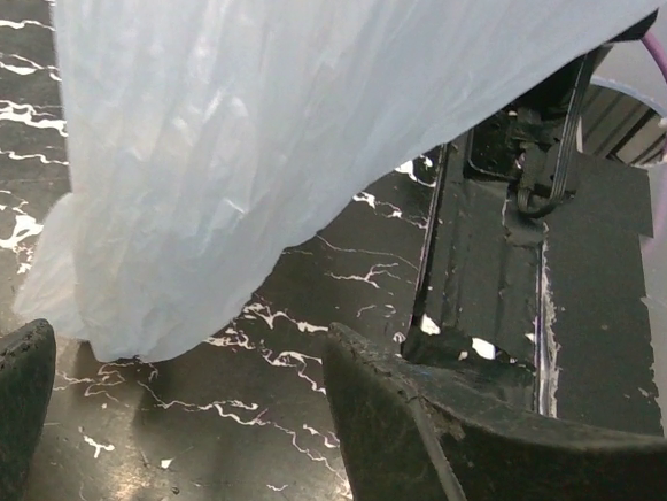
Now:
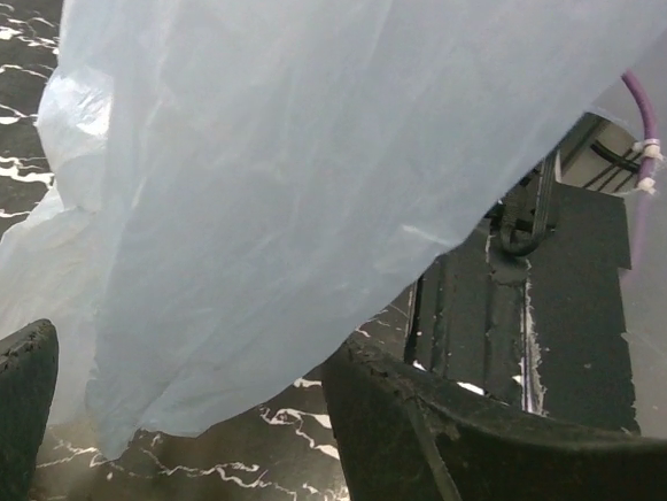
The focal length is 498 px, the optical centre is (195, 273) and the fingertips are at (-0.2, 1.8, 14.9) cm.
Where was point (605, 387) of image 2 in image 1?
[622, 348]
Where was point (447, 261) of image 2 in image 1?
[461, 222]
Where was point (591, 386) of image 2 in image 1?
[608, 346]
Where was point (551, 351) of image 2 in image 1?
[567, 310]
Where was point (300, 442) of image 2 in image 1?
[302, 384]
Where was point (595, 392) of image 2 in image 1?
[611, 352]
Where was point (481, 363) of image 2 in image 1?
[493, 320]
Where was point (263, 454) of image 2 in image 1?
[263, 393]
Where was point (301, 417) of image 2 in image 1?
[304, 360]
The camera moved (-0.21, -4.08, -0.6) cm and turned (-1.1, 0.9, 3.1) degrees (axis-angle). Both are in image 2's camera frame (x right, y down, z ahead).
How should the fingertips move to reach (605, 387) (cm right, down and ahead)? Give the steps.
In image 1: (622, 348)
Lens distortion: small
Without the rotation = (622, 348) rotated by (1.1, -0.9, -3.1) degrees = (611, 315)
Parallax in y = 315 − 387 = -72 px
Pixels from centre = 315 − 273 = 42 px
Depth = (focal length × move down − pixels from centre × move ahead) / parallax = (498 × (-4.08) − 42 × (-0.6)) / (-72) = (-2031.84 − (-25.2)) / (-72) = -2006.64 / (-72) = 27.9 cm
Right of the camera ≈ 23.4 cm
Down from the camera ≈ 6.5 cm
Offset = (right, down, depth) − fingertips = (23.4, 6.5, 27.9) − (-0.2, 1.8, 14.9) = (23.6, 4.7, 13.0) cm
Would the fingertips close on that exact spot? no
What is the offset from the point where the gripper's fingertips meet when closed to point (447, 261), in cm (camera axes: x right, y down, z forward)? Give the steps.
In image 1: (461, 222)
Lens distortion: small
Without the rotation = (461, 222) rotated by (1.1, -0.9, -3.1) degrees = (448, 199)
Parallax in y = 199 − 261 = -62 px
Pixels from centre = 199 − 273 = -74 px
Depth = (focal length × move down − pixels from centre × move ahead) / parallax = (498 × (-4.08) − (-74) × (-0.6)) / (-62) = (-2031.84 − 44.4) / (-62) = -2076.24 / (-62) = 33.5 cm
Right of the camera = (x − centre x) × depth / focal length = (447 − 195) × 33.5 / 498 = 17.0 cm
Down from the camera = (y − centre y) × depth / focal length = (261 − 273) × 33.5 / 498 = -0.8 cm
Offset = (right, down, depth) − fingertips = (17.0, -0.8, 33.5) − (-0.2, 1.8, 14.9) = (17.2, -2.6, 18.6) cm
Would the fingertips close on that exact spot? no
